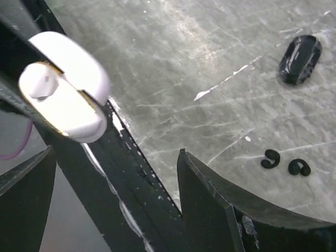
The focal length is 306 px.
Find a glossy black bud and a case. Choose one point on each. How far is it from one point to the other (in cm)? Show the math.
Glossy black bud: at (299, 59), depth ≈ 38.3 cm
Case: at (65, 94), depth ≈ 15.3 cm
Difference in the image plane ≈ 25.9 cm
Depth difference = 38.3 − 15.3 = 23.0 cm
Total distance = √(difference in the image plane² + depth difference²) = √(25.9² + 23.0²) = 34.6 cm
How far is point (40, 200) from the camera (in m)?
0.127
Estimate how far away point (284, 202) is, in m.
0.406
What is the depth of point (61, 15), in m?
0.477
